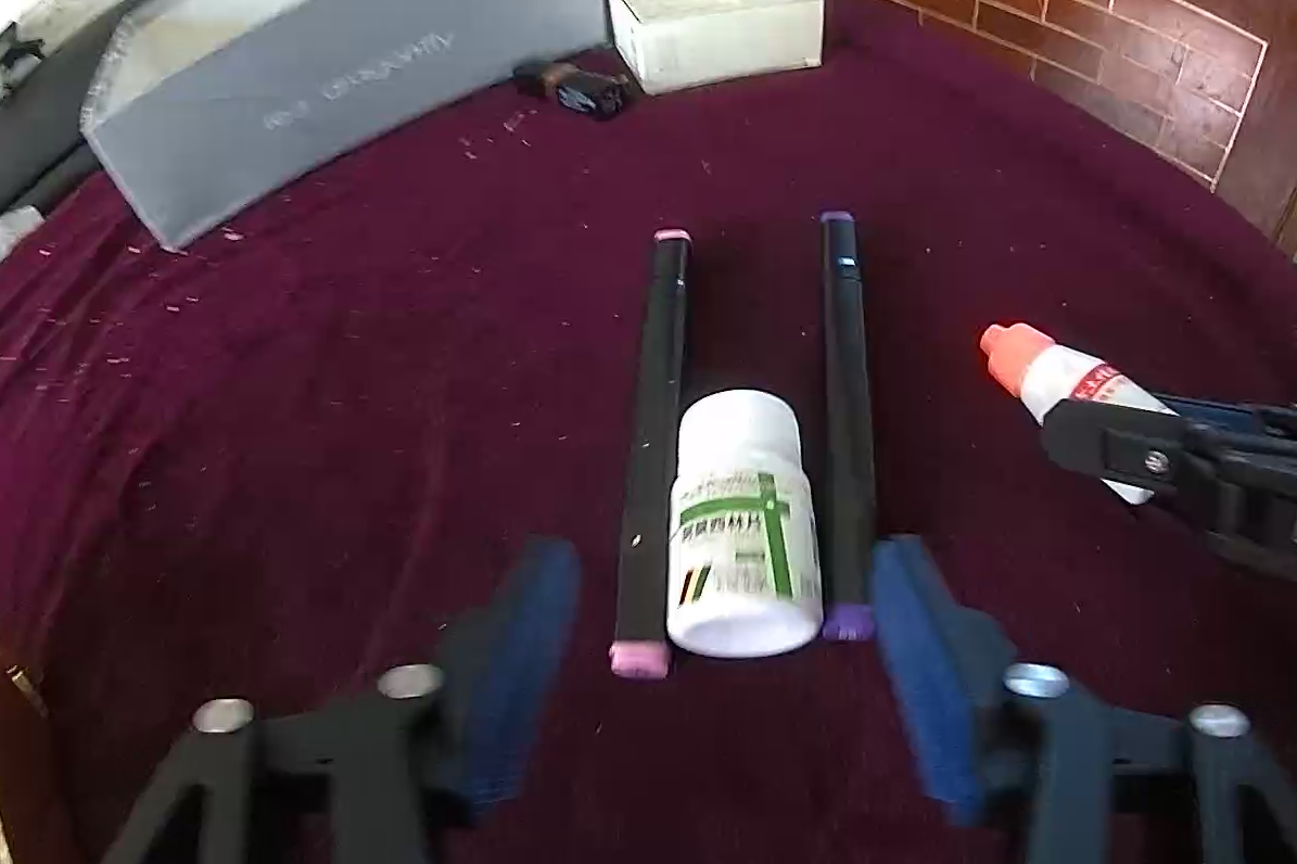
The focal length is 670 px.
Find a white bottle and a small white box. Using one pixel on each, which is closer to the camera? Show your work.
White bottle: pixel (742, 553), depth ≈ 13.8 cm
Small white box: pixel (736, 18), depth ≈ 30.4 cm
Comparison: 13.8 < 30.4
Answer: white bottle
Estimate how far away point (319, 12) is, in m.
0.239
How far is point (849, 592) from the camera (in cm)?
15.1
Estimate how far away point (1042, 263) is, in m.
0.232
